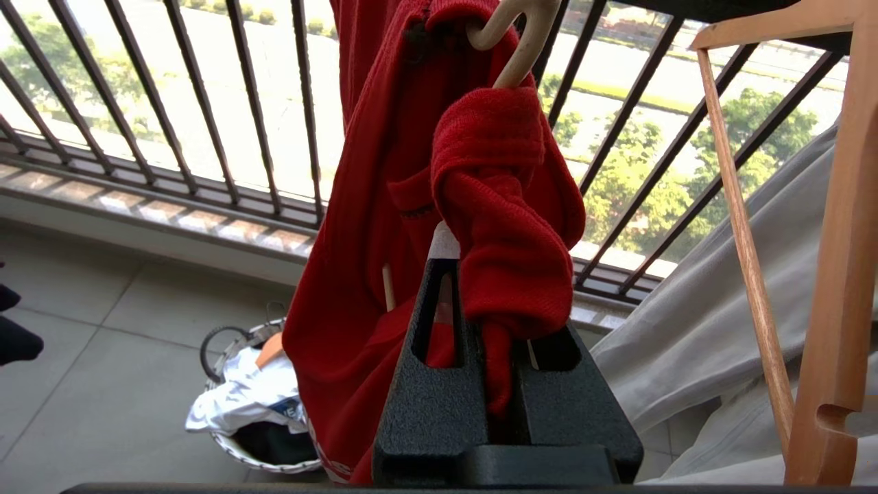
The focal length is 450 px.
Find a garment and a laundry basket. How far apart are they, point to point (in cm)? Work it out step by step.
Garment: pixel (257, 393), depth ≈ 95.4 cm
Laundry basket: pixel (254, 337), depth ≈ 103.6 cm
Gap across the image ≈ 11.3 cm
Depth gap = 103.6 − 95.4 = 8.2 cm
Total distance = √(gap across the image² + depth gap²) = √(11.3² + 8.2²) = 14.0 cm
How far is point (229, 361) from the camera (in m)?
0.99
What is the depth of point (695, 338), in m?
0.60
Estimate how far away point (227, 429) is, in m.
0.95
